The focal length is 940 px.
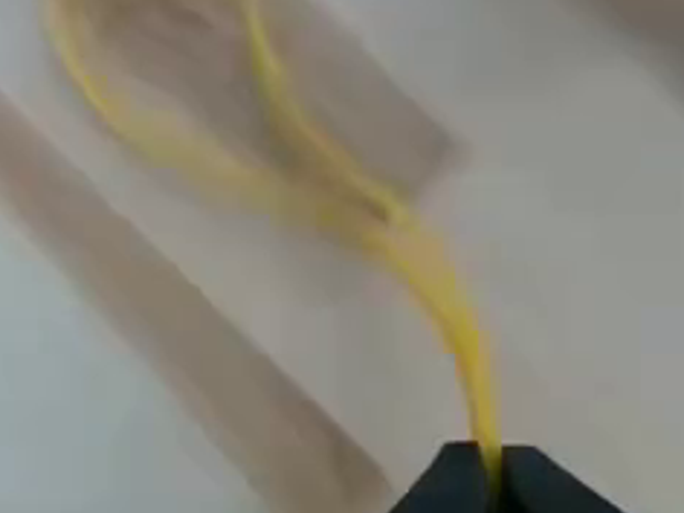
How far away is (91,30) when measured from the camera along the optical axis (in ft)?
0.468

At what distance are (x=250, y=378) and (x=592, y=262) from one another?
0.052 m

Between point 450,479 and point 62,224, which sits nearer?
point 450,479

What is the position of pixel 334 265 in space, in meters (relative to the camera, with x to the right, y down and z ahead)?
(-0.001, 0.001, 0.134)

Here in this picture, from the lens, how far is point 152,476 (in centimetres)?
12.6

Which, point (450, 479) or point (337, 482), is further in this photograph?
point (337, 482)

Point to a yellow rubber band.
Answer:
(192, 42)

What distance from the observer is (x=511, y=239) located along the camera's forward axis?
0.445 feet

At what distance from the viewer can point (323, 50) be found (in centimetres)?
14.3

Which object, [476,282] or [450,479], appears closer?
[450,479]

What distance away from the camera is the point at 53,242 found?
0.440ft

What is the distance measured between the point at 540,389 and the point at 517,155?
0.035 m

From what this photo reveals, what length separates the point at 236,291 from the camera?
0.436ft

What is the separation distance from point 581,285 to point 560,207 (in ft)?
0.040

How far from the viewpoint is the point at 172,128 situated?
0.139 meters

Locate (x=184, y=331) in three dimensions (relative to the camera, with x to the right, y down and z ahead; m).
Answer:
(-0.021, 0.011, 0.131)

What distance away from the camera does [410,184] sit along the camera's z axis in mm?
137
